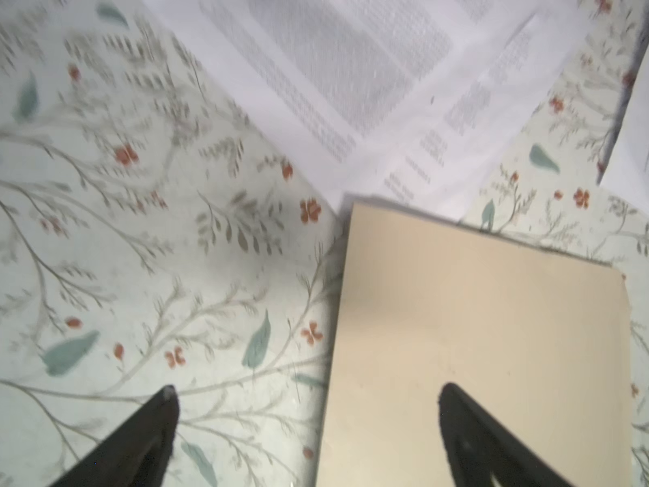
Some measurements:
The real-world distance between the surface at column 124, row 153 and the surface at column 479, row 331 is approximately 27 centimeters.
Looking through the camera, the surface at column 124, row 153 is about 17 centimeters away.
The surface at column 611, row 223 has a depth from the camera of 25 centimeters.
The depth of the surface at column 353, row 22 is 22 centimeters.
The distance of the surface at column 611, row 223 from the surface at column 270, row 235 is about 29 centimeters.
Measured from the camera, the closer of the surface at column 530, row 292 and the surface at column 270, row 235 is the surface at column 270, row 235.
